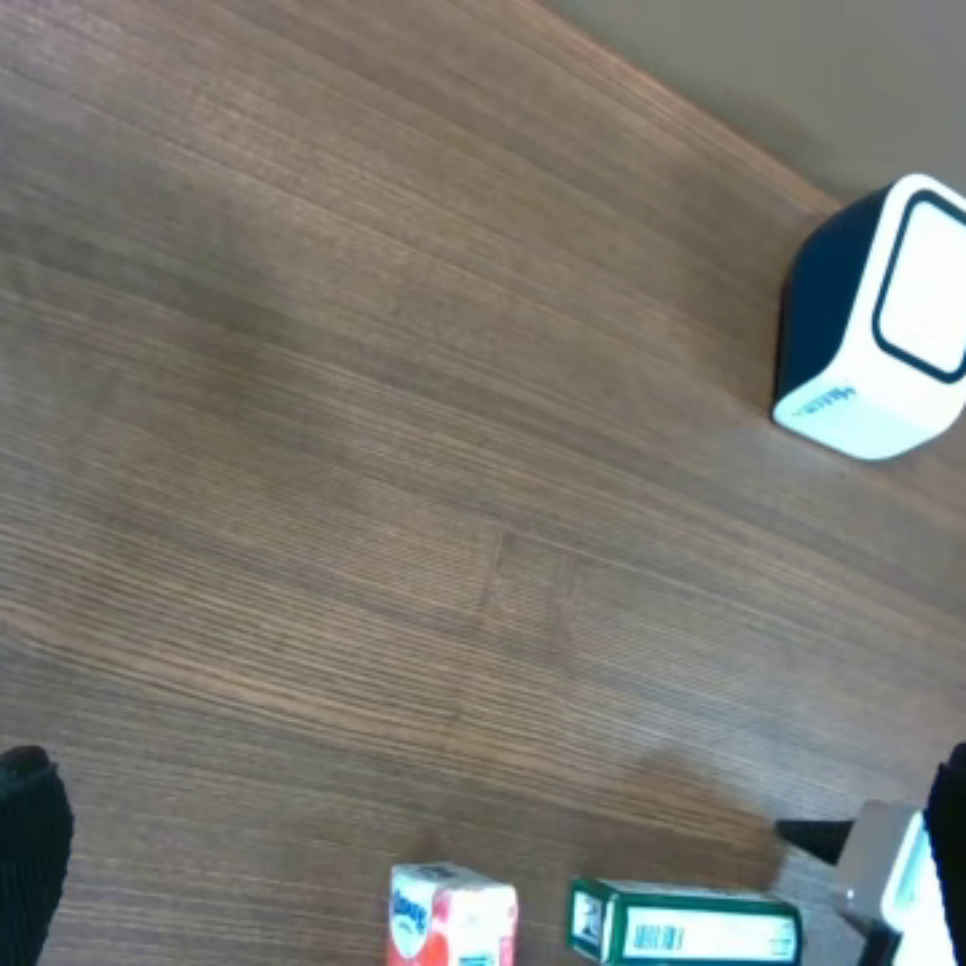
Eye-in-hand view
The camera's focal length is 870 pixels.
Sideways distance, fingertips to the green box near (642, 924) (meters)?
0.052 meters to the right
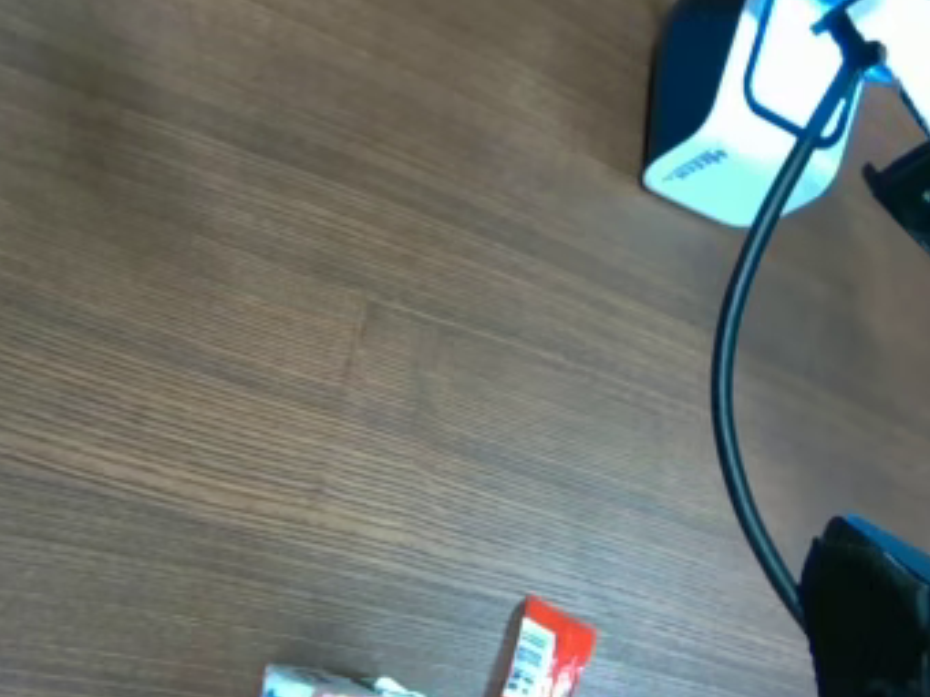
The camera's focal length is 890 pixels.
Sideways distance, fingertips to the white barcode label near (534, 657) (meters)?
0.069 meters to the right
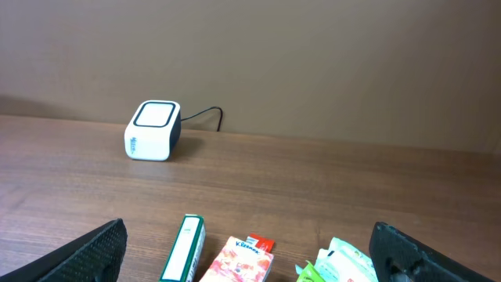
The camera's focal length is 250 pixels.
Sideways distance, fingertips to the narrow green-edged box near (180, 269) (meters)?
0.068 meters to the left
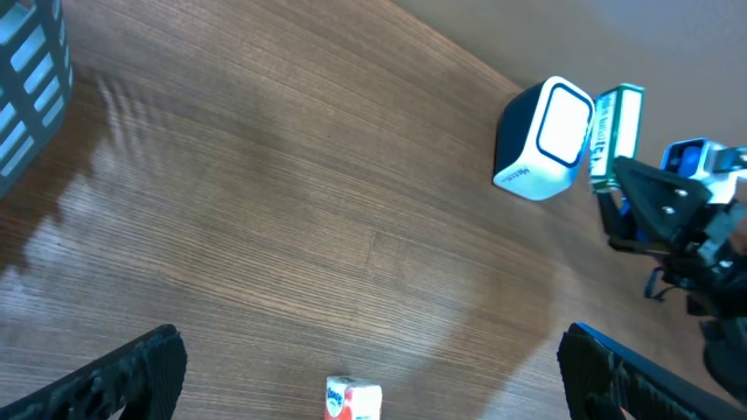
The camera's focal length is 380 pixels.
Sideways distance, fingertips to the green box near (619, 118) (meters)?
0.228 meters to the right
